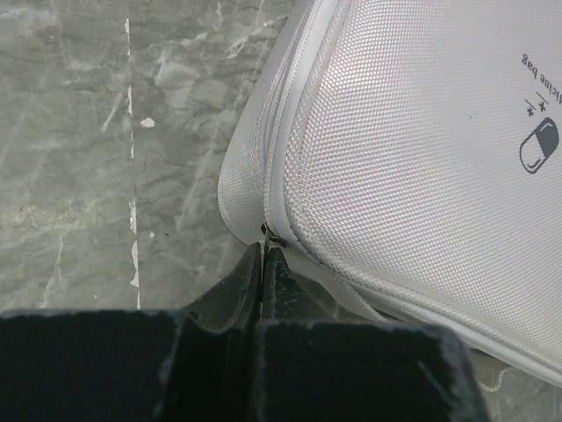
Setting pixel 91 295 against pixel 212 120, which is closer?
pixel 91 295

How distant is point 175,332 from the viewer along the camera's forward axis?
3.5 cm

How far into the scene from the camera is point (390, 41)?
0.427 ft

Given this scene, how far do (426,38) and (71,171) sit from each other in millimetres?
173

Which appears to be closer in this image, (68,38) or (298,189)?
(298,189)

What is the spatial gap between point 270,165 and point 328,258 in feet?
0.120

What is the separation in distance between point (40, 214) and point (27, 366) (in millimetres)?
159

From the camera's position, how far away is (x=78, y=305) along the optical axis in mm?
162

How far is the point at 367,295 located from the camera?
0.129 m

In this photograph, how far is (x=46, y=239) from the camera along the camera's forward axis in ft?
0.527

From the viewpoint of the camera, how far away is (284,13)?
23.2 centimetres

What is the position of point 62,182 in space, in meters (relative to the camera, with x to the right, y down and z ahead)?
(-0.106, -0.015, 0.167)

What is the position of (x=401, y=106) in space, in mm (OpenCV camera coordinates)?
(45, -40, 128)

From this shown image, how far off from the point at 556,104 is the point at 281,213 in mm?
155

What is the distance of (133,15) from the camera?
19.2 cm

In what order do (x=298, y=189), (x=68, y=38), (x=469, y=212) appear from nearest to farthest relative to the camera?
(x=298, y=189) → (x=469, y=212) → (x=68, y=38)

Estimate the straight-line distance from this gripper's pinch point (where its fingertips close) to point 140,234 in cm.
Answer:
7.2

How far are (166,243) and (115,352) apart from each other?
156 mm

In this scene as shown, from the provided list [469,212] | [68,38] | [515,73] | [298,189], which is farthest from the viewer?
[68,38]

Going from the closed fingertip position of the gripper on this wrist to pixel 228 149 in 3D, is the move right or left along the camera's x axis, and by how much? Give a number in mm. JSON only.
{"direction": "left", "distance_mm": 22}

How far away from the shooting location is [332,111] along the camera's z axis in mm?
119

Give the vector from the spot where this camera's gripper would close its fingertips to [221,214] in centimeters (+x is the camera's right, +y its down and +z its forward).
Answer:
(-2.6, -1.7, 4.1)

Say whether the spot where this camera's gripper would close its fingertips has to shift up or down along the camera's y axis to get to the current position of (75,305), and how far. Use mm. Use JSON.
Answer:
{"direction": "down", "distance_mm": 26}

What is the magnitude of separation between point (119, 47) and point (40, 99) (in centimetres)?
5.0

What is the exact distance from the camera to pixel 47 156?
0.166 meters

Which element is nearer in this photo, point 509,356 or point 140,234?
point 509,356

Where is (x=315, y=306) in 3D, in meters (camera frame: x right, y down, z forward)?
(0.009, 0.023, 0.084)
